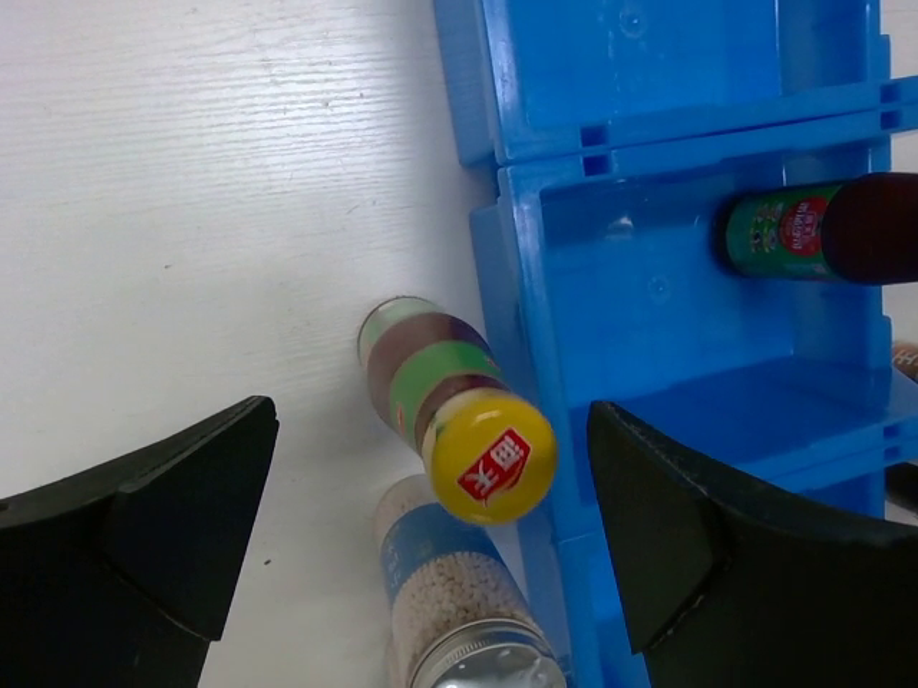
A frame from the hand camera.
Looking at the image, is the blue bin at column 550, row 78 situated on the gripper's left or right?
right

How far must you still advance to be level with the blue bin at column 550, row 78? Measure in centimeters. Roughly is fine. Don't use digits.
twenty-three centimetres

